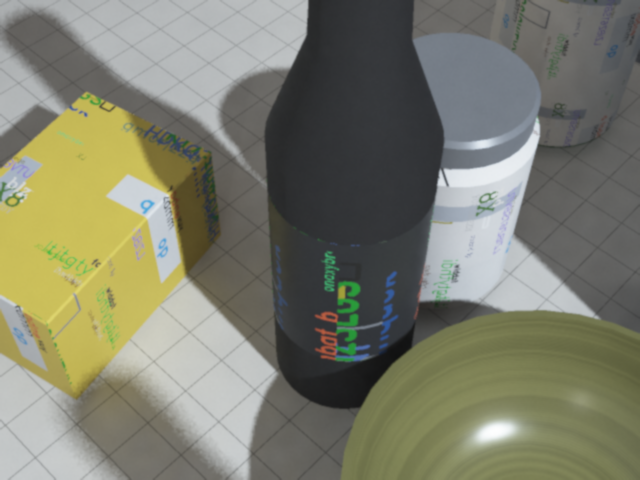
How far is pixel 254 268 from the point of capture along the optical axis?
455 mm

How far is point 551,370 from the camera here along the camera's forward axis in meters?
0.389

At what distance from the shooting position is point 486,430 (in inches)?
15.43

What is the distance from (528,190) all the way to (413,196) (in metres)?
0.193

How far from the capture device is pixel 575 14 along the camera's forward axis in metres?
0.432

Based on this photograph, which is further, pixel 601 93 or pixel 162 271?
pixel 601 93

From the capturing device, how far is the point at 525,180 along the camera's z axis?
0.391m

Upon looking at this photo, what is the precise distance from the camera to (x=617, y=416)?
0.386 meters

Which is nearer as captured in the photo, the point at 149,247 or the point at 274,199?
the point at 274,199

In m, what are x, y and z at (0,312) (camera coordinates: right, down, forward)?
(-0.128, 0.029, 0.383)

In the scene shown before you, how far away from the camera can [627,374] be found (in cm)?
38.0

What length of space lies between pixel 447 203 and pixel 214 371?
0.128m

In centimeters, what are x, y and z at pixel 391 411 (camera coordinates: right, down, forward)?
(2.7, 6.6, 36.7)

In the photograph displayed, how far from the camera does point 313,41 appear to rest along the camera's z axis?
0.912ft

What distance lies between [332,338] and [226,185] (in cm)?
14.7

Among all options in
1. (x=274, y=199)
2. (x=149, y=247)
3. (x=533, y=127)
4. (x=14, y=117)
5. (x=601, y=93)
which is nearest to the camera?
(x=274, y=199)

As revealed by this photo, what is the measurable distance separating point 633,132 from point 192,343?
0.857ft

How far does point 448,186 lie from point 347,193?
0.080 m

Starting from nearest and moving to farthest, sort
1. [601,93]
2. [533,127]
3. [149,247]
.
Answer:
[533,127] < [149,247] < [601,93]

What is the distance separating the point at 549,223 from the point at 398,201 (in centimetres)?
18.9

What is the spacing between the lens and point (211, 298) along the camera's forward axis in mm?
444

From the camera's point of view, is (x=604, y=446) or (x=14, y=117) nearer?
(x=604, y=446)

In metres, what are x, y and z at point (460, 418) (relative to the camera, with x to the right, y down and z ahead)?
(0.057, 0.073, 0.389)
